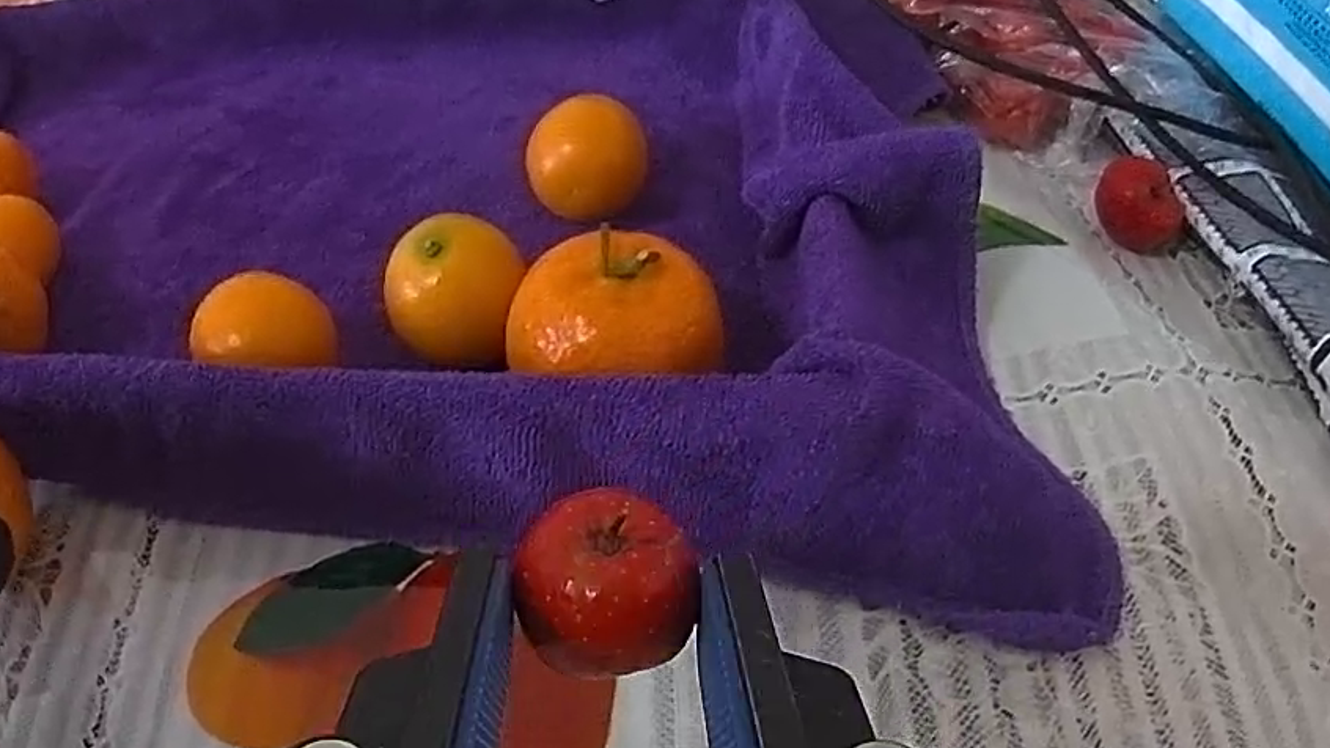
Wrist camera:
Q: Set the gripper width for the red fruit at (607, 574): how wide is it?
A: around 2.2 cm
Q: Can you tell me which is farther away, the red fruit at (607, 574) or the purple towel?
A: the purple towel
